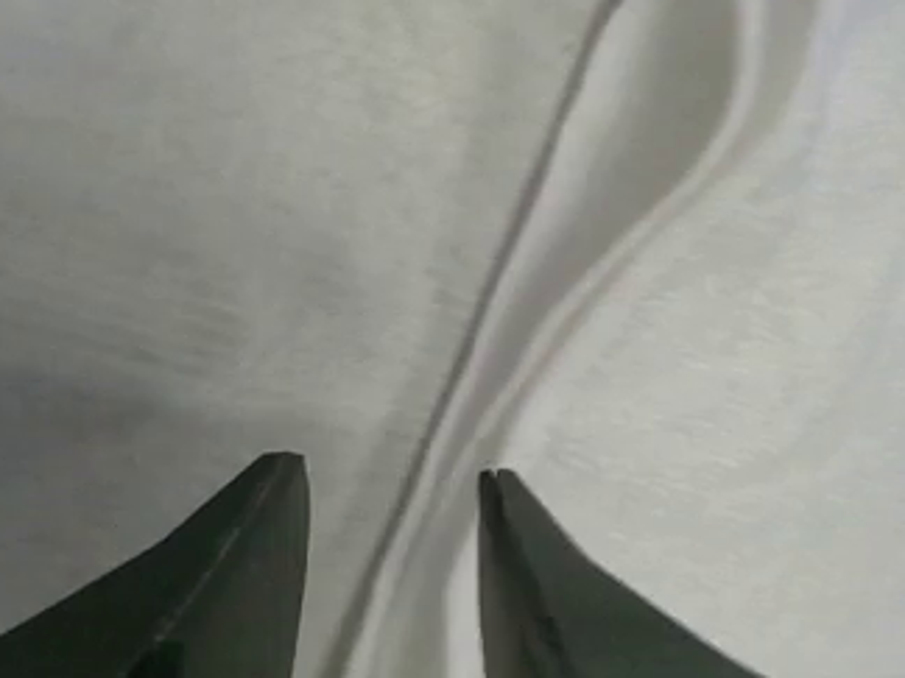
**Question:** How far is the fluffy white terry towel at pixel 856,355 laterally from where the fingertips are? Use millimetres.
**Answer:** Right by 97 mm

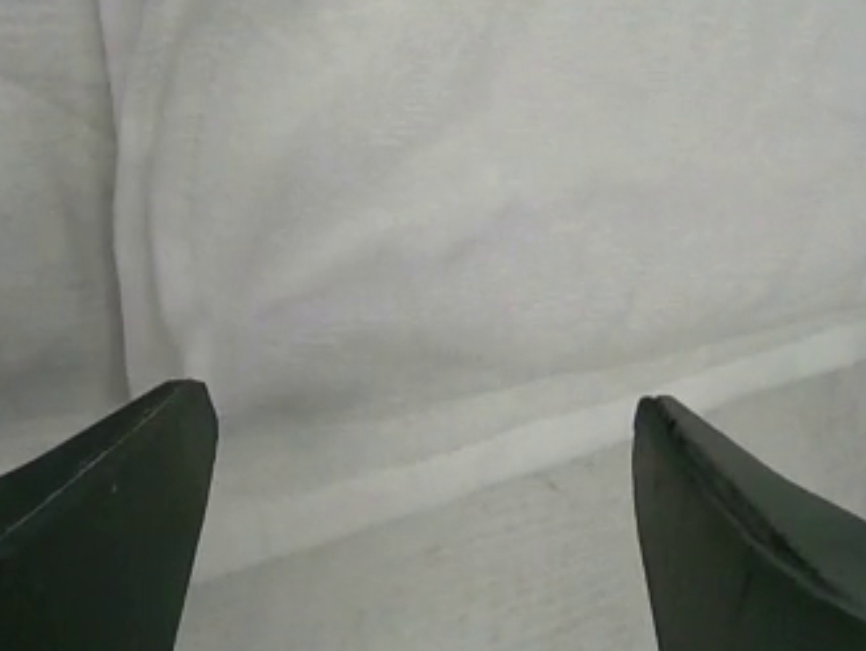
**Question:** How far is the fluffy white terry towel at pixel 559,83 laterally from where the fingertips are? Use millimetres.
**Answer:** Right by 31 mm

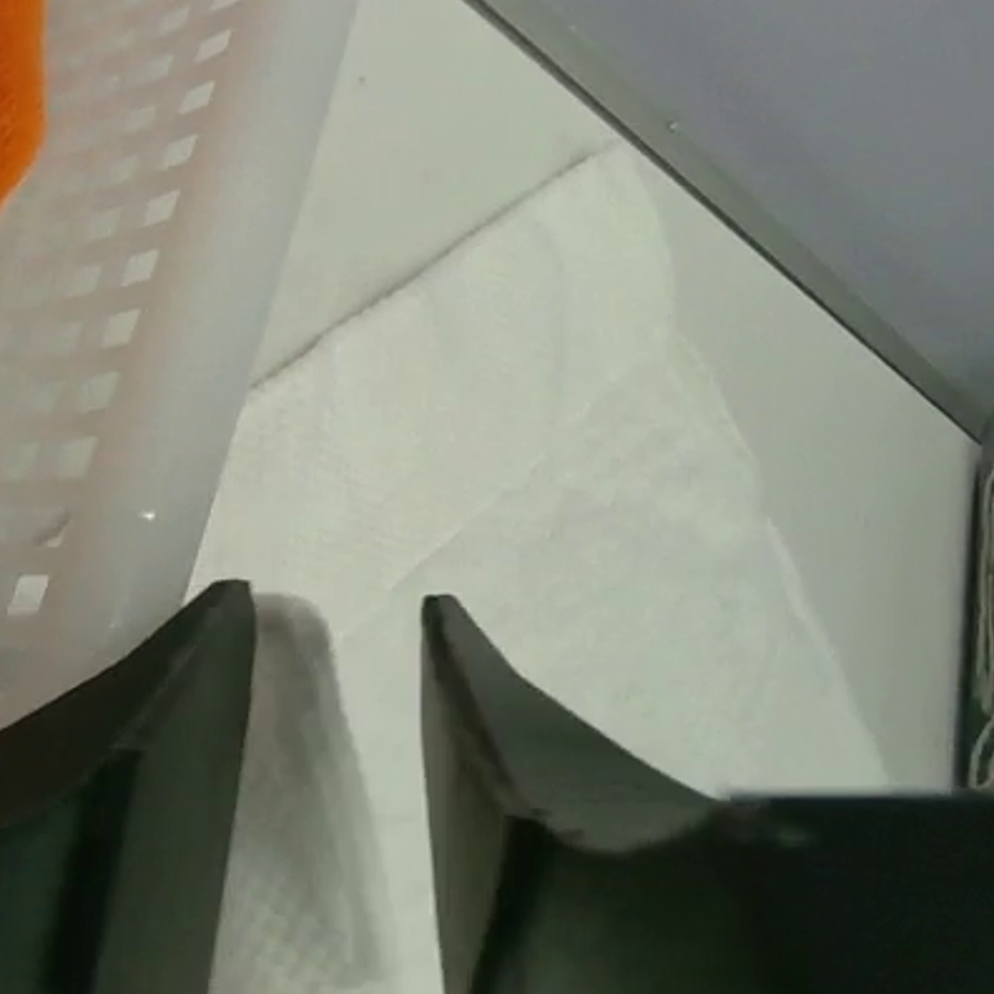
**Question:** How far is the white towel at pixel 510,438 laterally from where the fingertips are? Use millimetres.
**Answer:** Right by 53 mm

